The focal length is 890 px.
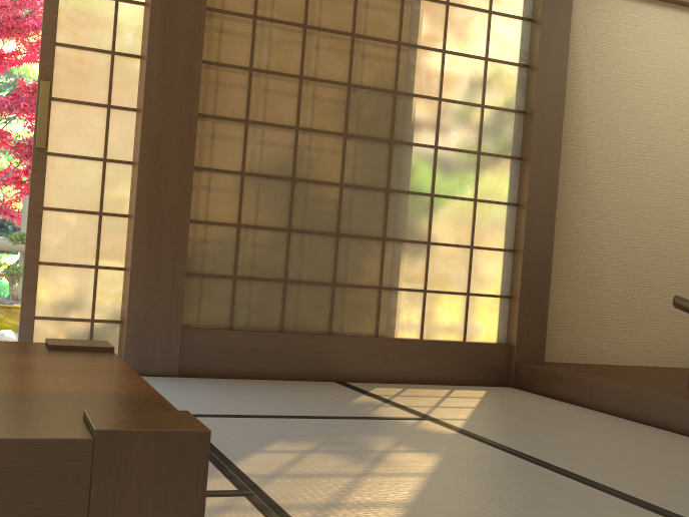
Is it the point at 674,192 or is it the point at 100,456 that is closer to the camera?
the point at 100,456

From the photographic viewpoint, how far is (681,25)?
5.19m

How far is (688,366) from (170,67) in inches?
134

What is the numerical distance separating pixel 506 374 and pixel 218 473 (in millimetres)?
2765

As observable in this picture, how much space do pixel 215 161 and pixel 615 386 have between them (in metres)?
2.11

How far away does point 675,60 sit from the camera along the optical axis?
518cm

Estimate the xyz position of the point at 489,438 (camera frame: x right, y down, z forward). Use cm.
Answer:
(50, 63, 310)

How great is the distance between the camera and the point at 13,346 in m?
1.78

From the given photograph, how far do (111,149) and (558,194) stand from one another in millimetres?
2391

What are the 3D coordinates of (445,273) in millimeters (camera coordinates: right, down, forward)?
(528, 77, 4673)

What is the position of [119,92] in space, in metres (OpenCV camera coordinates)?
(-1.05, -0.77, 4.15)

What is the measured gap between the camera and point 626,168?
5.07 m

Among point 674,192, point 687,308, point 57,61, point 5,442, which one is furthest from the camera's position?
point 674,192

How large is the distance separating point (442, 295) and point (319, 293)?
68 centimetres

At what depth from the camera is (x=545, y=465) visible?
2.71 metres

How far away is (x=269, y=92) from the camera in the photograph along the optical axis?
4.30 m

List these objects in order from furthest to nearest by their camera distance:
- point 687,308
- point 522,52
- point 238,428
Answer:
point 522,52
point 687,308
point 238,428

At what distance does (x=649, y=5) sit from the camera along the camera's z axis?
5.10m

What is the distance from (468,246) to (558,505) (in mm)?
2586

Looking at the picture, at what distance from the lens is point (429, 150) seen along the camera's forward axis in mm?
4626

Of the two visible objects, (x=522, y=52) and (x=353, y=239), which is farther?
(x=522, y=52)

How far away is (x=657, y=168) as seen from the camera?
5147 millimetres

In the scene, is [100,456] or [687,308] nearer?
[100,456]
